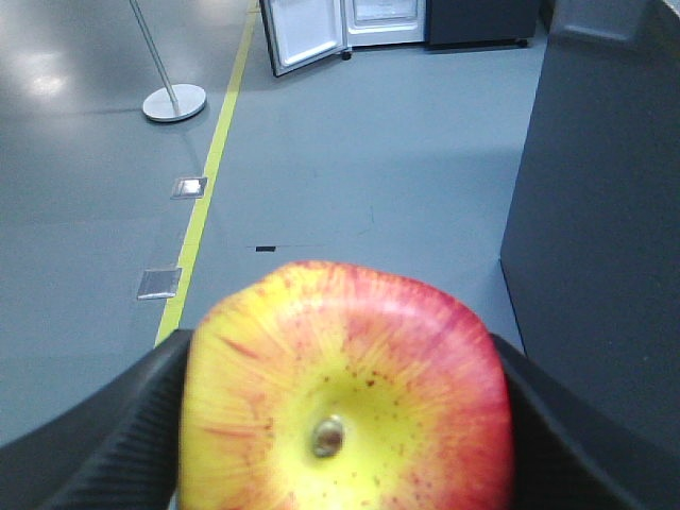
Query: How much further away from here is the spot at pixel (259, 81) than the spot at pixel (124, 493)?
Result: About 2.31 m.
Query: What's the z-distance of the spot at pixel (523, 322) from the camera?
Result: The camera is 1.35 m from the spot at pixel (523, 322).
Query: How far is the spot at pixel (447, 150) from where the picture was taken?
Result: About 1.92 m.
Query: Quick one: depth of the spot at pixel (227, 210)?
Result: Looks like 1.80 m.
